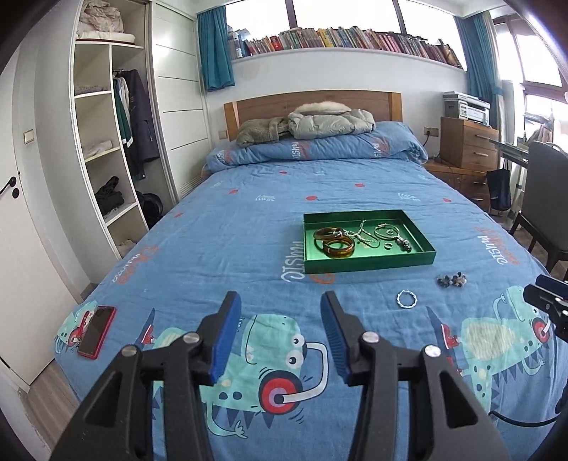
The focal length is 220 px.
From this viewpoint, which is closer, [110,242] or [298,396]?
[298,396]

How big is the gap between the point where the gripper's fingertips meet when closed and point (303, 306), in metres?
0.26

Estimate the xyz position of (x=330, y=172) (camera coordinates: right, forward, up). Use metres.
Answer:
(0.254, 1.065, 0.344)

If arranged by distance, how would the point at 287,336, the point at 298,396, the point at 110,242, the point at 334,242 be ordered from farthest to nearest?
the point at 110,242, the point at 334,242, the point at 287,336, the point at 298,396

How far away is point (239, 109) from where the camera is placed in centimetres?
167.1

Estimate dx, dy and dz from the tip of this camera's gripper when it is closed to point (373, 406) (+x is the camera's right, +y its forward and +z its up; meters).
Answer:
(0.026, -0.086, -0.013)

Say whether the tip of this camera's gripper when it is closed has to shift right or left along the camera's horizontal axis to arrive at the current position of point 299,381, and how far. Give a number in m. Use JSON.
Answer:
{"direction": "right", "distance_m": 0.026}

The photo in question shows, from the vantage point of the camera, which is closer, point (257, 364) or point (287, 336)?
point (257, 364)

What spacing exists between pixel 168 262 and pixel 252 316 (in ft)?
1.09

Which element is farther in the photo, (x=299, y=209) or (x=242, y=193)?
(x=242, y=193)

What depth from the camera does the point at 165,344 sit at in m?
0.33

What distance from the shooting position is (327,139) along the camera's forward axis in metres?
1.30

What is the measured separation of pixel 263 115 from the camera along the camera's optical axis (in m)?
1.68

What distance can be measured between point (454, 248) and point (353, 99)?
159.4 centimetres

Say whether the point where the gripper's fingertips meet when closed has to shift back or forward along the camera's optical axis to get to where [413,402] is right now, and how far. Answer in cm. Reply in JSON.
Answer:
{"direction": "back", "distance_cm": 7.8}

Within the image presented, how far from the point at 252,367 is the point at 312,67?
6.711 feet

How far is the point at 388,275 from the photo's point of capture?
40.2cm

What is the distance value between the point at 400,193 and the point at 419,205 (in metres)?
0.12

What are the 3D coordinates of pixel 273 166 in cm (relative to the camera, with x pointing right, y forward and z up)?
(-4.6, 131.4, 45.7)

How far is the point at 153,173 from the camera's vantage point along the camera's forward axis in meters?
1.38

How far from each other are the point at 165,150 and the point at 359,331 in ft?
5.30

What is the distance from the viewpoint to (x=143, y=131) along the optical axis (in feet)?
3.56

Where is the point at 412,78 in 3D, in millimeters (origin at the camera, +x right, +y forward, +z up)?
(1180, 1285, 1439)

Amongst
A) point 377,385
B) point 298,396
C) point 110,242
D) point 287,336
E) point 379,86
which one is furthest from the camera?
point 379,86

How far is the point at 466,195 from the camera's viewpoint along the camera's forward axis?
1370mm

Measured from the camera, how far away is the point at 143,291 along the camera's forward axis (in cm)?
46.3

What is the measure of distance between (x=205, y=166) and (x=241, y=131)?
368mm
